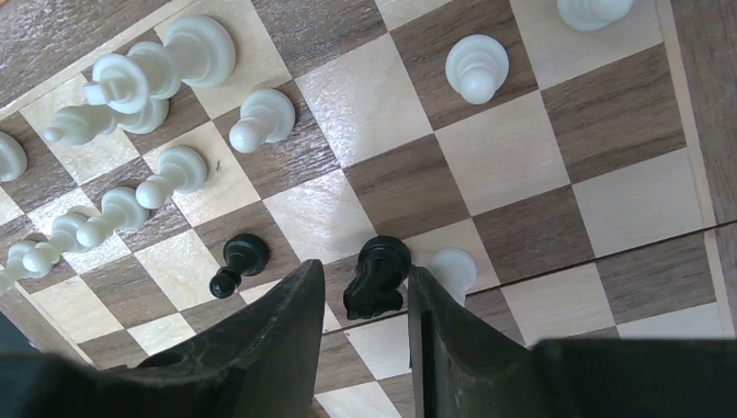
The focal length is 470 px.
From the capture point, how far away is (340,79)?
0.436 ft

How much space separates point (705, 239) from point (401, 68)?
103 millimetres

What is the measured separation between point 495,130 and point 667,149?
0.047 m

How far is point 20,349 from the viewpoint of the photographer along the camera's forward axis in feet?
0.867

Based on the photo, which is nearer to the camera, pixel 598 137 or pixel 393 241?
pixel 598 137

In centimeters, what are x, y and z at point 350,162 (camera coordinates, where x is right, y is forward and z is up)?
(-0.5, 14.5, 1.4)

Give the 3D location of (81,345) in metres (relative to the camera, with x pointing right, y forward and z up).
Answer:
(-0.128, 0.211, -0.061)

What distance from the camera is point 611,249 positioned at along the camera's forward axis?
143 millimetres

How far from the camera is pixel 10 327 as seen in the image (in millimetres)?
256

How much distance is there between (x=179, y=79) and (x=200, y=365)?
0.076 meters

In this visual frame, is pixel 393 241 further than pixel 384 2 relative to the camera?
Yes

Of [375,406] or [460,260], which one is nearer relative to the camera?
[460,260]

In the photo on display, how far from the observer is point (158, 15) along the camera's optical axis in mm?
134

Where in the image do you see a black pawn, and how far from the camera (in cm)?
(238, 260), 15.9 cm

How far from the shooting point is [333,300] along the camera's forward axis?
172 mm

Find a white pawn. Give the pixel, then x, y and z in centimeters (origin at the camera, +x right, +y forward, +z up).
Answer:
[455,272], at (2.8, 14.9, -2.0)

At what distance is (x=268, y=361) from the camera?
0.250ft

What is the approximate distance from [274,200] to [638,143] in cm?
11.0

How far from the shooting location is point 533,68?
12.2 centimetres
